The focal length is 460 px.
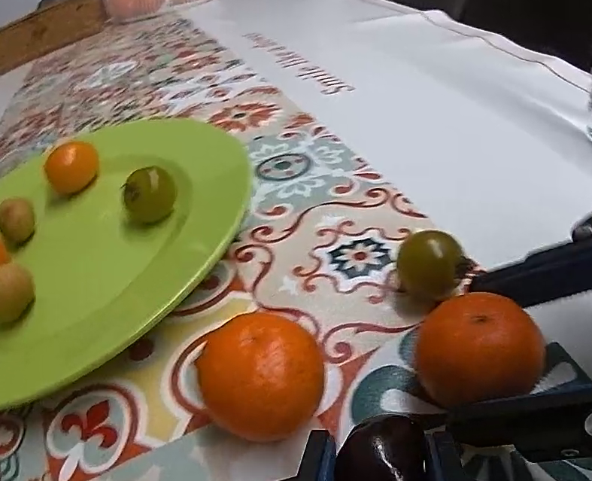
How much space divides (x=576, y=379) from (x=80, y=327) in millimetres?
193

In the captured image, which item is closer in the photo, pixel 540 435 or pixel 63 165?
pixel 540 435

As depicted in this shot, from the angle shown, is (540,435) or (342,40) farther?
(342,40)

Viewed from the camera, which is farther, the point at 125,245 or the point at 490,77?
the point at 490,77

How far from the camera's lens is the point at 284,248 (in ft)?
0.690

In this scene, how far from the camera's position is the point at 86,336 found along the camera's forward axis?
0.538 ft

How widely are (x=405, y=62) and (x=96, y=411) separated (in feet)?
1.262

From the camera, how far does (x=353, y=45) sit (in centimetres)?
46.0

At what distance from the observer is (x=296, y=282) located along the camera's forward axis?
19.1 centimetres

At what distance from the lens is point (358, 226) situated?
21.6cm

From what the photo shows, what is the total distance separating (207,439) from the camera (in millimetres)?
140

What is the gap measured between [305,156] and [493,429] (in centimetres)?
19.7

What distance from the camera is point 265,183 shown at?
0.255m

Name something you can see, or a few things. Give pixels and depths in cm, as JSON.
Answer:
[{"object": "glossy dark plum", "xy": [384, 467], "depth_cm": 10.2}]

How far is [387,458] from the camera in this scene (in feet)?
0.340

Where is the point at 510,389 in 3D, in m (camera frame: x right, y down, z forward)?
(0.061, 0.042, 0.117)

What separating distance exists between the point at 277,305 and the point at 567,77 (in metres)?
0.382

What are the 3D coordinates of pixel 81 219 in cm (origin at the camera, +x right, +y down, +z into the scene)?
(-12.4, -1.7, 24.7)
